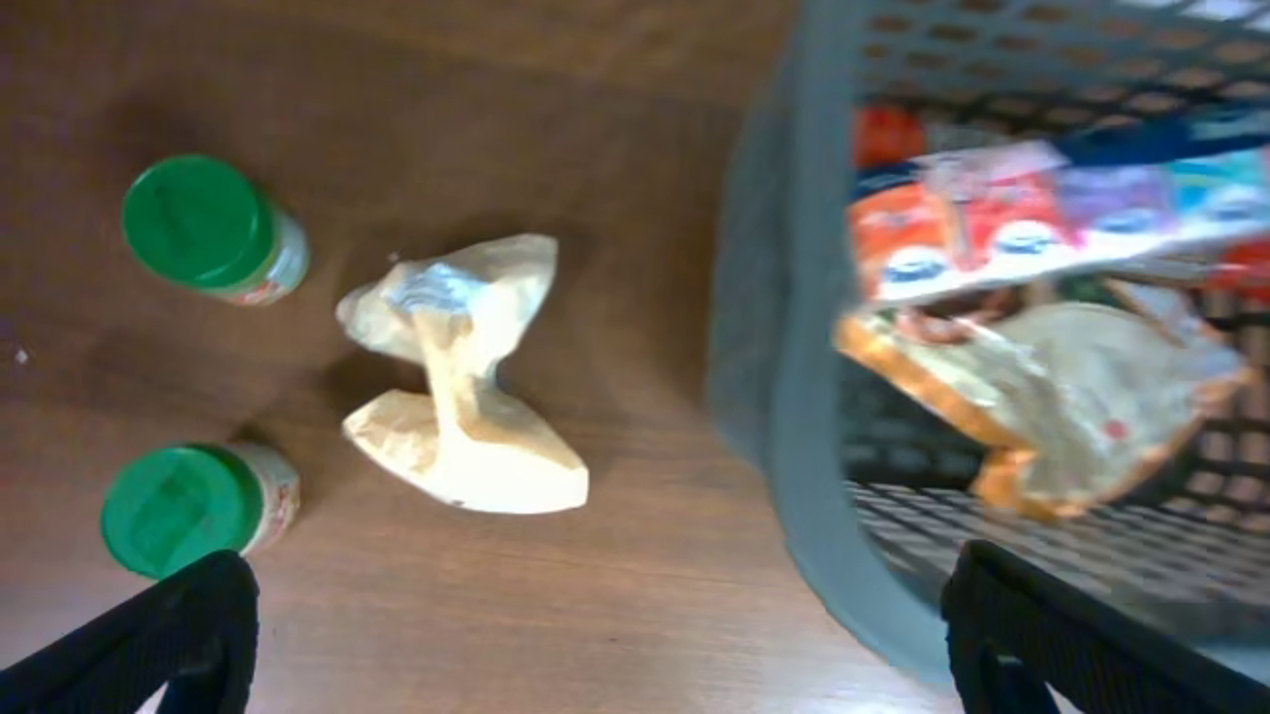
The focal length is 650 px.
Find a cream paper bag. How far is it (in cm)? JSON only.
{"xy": [465, 443], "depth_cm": 34.6}
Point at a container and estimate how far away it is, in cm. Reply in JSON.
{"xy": [1020, 68], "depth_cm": 35.1}
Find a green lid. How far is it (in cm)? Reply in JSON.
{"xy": [183, 508], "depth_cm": 31.8}
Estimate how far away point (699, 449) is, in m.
0.44
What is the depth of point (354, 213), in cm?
42.7
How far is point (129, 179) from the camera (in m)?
0.41
